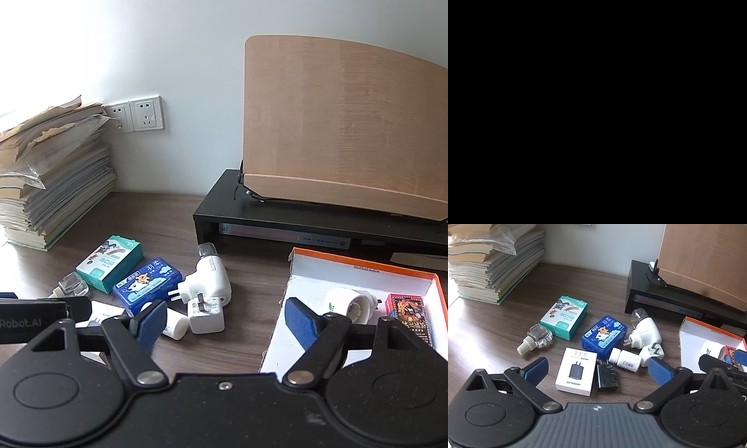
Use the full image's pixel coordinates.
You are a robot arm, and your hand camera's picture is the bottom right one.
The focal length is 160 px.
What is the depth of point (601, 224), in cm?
45.8
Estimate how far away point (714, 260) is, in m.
0.337
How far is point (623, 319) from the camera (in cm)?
39.5
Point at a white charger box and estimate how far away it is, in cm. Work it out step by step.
Position in the image: (576, 371)
Edges: (559, 368), (593, 374)
Span in pixels = √((593 - 559)² + (374 - 368)²) = 35 px
True span ≈ 5.8 cm
Distance from the camera = focal length · true span / span in pixels = 160 · 5.8 / 35 = 26.5 cm
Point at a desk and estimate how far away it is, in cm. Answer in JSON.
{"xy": [493, 326], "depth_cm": 32.8}
